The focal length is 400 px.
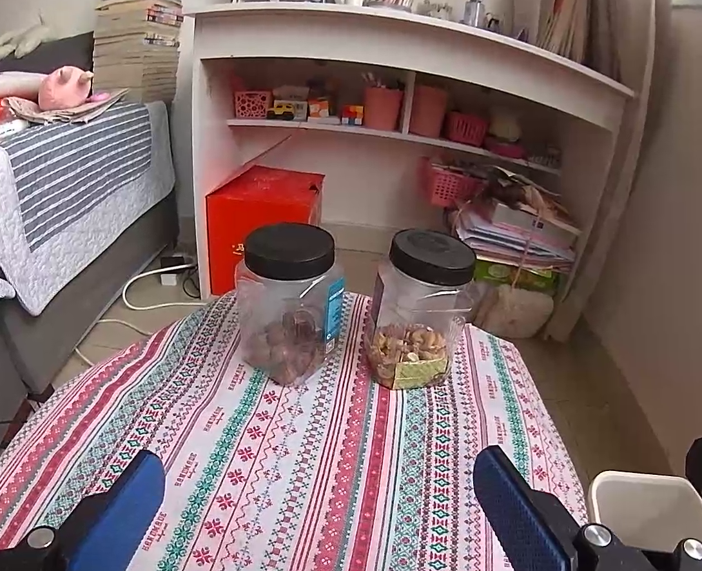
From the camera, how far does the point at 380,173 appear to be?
4.161ft

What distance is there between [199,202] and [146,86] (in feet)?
1.297

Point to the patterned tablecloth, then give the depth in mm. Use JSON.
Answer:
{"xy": [302, 499], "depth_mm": 316}

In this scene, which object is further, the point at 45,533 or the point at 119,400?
the point at 119,400

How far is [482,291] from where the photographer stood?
1.016 meters

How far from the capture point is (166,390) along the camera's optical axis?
0.415 metres

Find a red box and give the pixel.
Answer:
(263, 222)

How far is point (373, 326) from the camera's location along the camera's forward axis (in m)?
0.471

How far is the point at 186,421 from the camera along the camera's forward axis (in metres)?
0.371

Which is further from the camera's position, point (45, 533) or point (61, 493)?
point (61, 493)

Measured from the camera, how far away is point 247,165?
3.370 ft

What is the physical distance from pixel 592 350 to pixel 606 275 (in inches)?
8.49

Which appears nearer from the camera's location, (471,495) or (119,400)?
(471,495)

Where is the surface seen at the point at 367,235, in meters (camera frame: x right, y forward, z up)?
(0.058, 1.361, 0.174)

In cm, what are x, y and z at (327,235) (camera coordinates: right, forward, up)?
(-2.4, 42.2, 5.4)

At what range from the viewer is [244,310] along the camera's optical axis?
41.5 cm

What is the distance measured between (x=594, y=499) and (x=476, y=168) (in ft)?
3.314

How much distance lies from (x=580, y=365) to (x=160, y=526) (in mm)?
1077

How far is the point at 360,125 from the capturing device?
3.497 ft
